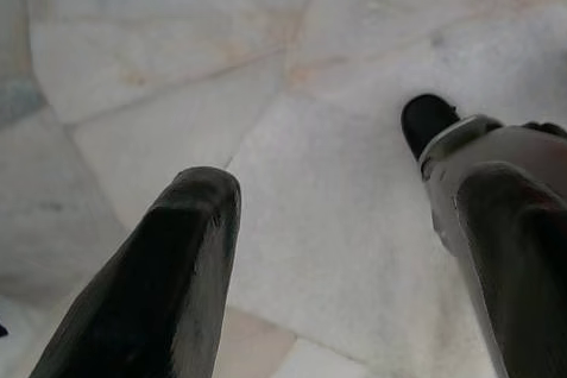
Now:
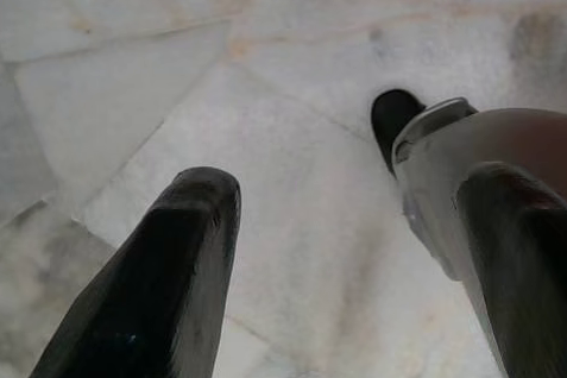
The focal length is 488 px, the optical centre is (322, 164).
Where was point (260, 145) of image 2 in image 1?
[334, 170]
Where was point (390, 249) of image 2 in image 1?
hidden
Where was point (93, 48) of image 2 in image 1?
[150, 97]
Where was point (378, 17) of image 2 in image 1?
[438, 23]
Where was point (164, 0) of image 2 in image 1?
[216, 38]
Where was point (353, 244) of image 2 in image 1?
[444, 255]
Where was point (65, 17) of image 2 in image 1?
[118, 70]
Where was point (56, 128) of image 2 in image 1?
[123, 183]
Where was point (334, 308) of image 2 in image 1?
[432, 322]
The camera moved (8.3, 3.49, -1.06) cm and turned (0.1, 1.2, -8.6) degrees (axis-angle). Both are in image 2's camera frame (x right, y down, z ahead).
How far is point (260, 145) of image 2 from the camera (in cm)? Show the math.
Match in image 1: (334, 170)
Lens distortion: small
With the camera's turn undone = (334, 170) rotated by (-0.1, -1.2, 8.6) degrees = (323, 172)
Disparity in x = 323 − 260 = 63 px
Pixels from centre = 323 − 322 = 1 px
Depth = (focal length × move right − pixels from centre × move ahead) ÷ disparity = (488 × 8.3 − 1 × (-1.06)) ÷ 63 = (4050.4 − (-1.06)) ÷ 63 = 4051.46 ÷ 63 = 64.3 cm
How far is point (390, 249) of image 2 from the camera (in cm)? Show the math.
Match in image 1: hidden, so can't triangulate
Depth ≈ 62.9 cm
